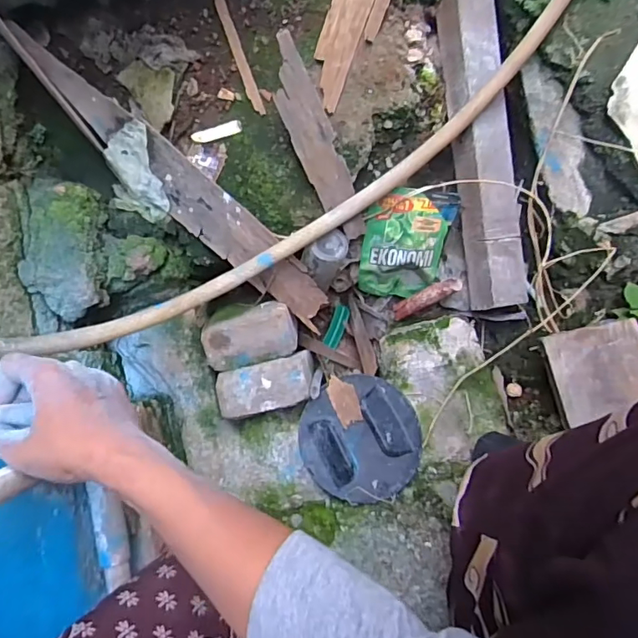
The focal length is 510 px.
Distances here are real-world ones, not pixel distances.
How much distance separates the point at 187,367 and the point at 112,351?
95mm

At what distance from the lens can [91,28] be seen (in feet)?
1.865

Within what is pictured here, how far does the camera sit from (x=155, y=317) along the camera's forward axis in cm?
53.1

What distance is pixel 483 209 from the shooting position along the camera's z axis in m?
0.580

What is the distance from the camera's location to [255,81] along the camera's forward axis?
0.568 metres

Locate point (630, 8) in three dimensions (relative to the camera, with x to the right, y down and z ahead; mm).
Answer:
(339, -338, 546)

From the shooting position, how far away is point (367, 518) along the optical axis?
22.99 inches

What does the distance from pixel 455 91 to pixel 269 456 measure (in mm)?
482

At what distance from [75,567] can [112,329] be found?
0.219 metres

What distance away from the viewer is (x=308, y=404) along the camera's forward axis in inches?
24.18

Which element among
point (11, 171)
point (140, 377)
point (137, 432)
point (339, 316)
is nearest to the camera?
point (137, 432)

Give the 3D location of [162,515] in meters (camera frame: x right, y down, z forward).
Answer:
(-0.102, 0.128, 0.337)

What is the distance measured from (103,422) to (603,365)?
457 mm

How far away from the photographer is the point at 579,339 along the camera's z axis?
0.519m

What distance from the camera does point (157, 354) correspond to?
0.632 m

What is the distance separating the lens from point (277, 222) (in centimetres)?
59.1

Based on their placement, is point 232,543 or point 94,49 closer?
point 232,543

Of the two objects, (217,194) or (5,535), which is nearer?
(5,535)

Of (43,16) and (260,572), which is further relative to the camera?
(43,16)

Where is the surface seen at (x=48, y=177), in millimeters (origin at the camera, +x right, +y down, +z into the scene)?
(-305, -160, 553)

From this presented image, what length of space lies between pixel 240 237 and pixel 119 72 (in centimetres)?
24.5

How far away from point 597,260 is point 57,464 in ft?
1.812

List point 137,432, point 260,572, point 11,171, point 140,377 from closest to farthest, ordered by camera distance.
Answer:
point 260,572, point 137,432, point 11,171, point 140,377
